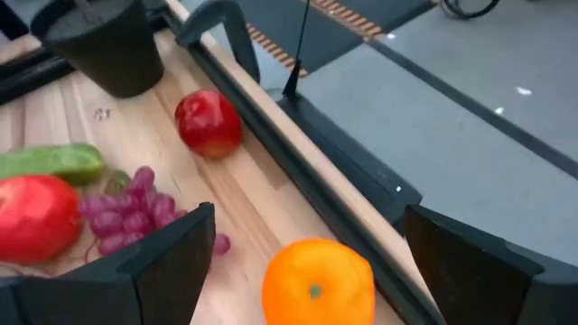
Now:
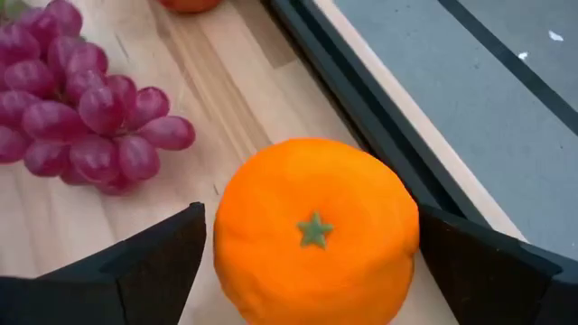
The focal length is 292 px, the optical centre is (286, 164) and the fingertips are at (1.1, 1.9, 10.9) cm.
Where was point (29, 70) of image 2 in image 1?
[137, 218]
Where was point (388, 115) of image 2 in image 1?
[346, 216]
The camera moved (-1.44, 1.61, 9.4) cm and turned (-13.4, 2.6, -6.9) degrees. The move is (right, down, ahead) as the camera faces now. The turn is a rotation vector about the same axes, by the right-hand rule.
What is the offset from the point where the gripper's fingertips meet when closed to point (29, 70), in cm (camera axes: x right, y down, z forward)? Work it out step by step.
Same point in image 1: (137, 218)
Lens distortion: small
With the camera's turn undone = (137, 218) rotated by (13.4, -2.6, 6.9) degrees = (120, 130)
Shift in x = 120 - 29 = 91 px
Pixels from centre = 120 - 286 = -166 px
Depth = (focal length · move right - pixels from centre · move ahead) / shift = (292 · (-1.44) - (-166) · 9.4) / 91 = (-420.48 - (-1560.4)) / 91 = 1139.92 / 91 = 12.5 cm
Right of the camera = (x - centre x) · depth / focal length = (29 - 286) · 12.5 / 292 = -11.0 cm
Down from the camera = (y - centre y) · depth / focal length = (70 - 164) · 12.5 / 292 = -4.0 cm
From the fingertips = (right, down, depth) - fingertips = (-11.0, -4.0, 12.5) - (1.1, 1.9, 10.9) = (-12.1, -5.9, 1.6) cm
Would the fingertips close on that exact spot? no
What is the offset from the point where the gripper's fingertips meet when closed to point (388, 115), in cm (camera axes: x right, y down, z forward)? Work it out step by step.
Same point in image 1: (346, 216)
Lens distortion: small
With the camera's turn undone = (346, 216) rotated by (13.4, -2.6, 6.9) degrees = (329, 153)
Shift in x = 329 - 388 = -59 px
Pixels from centre = 329 - 286 = 43 px
Depth = (focal length · move right - pixels from centre · move ahead) / shift = (292 · (-1.44) - 43 · 9.4) / (-59) = (-420.48 - 404.2) / (-59) = -824.68 / (-59) = 14.0 cm
Right of the camera = (x - centre x) · depth / focal length = (388 - 286) · 14.0 / 292 = 4.9 cm
Down from the camera = (y - centre y) · depth / focal length = (115 - 164) · 14.0 / 292 = -2.3 cm
From the fingertips = (right, down, depth) - fingertips = (4.9, -2.3, 14.0) - (1.1, 1.9, 10.9) = (3.8, -4.2, 3.1) cm
Would the fingertips close on that exact spot? no
